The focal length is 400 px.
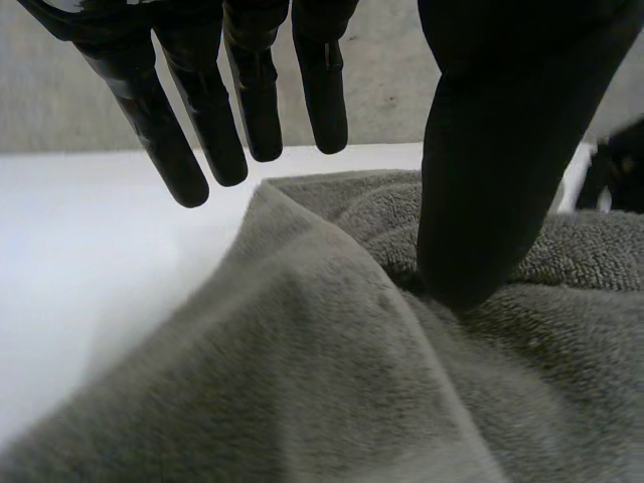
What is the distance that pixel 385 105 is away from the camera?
0.68m

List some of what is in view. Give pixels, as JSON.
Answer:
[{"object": "towel", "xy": [332, 391]}]

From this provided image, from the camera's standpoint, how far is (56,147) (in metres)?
0.56

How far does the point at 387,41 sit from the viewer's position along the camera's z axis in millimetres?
633

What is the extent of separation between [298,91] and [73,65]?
0.31 meters

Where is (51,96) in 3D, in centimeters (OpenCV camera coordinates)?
(-36.6, -20.1, 52.8)

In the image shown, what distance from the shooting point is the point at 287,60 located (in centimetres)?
59.9

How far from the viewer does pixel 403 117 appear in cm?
69.8

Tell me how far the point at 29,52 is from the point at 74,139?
0.11m

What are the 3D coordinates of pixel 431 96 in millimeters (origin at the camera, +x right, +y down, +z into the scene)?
(192, -264, 697)

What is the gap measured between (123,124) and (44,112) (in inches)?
3.81

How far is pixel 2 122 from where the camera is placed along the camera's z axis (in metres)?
0.52

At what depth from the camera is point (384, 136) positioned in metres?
0.70

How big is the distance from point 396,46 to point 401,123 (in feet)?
0.41

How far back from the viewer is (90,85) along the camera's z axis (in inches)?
21.09

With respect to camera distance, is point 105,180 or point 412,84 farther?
point 412,84
